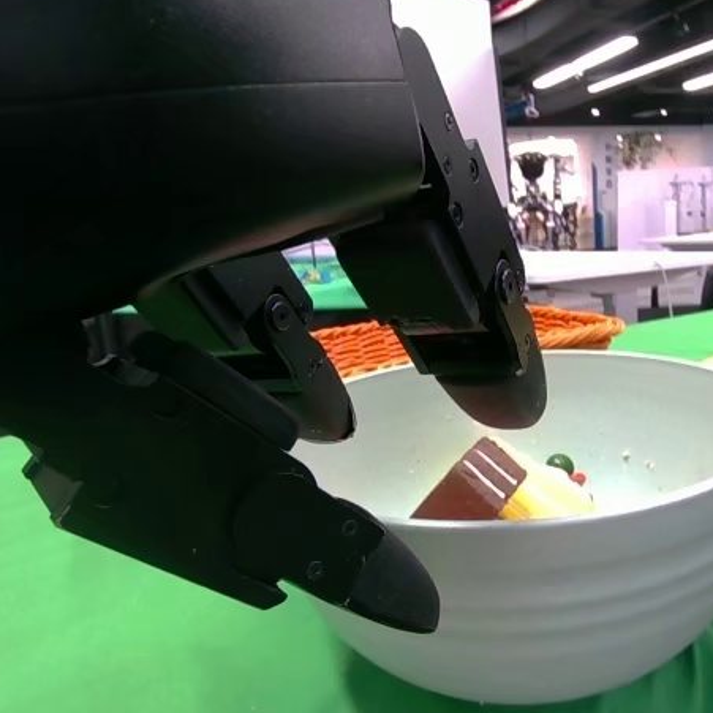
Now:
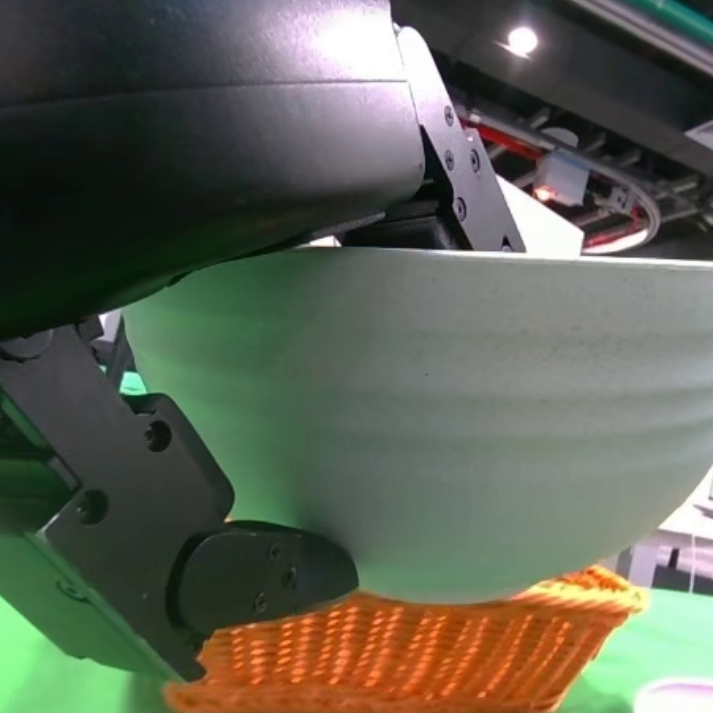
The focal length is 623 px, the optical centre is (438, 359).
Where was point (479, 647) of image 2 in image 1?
hidden
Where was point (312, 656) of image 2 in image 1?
hidden
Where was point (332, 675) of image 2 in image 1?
hidden
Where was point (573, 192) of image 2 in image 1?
out of view
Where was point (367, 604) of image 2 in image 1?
hidden
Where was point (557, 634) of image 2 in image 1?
hidden
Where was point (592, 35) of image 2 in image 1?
out of view
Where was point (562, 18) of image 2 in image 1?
out of view
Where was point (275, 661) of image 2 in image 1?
hidden
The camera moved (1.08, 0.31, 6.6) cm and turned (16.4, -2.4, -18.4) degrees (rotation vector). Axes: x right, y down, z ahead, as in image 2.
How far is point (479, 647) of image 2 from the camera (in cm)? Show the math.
Same point in image 1: hidden, so can't triangulate
Depth ~ 32.8 cm
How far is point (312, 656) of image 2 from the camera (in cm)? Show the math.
Same point in image 1: hidden, so can't triangulate
Depth ~ 30.5 cm
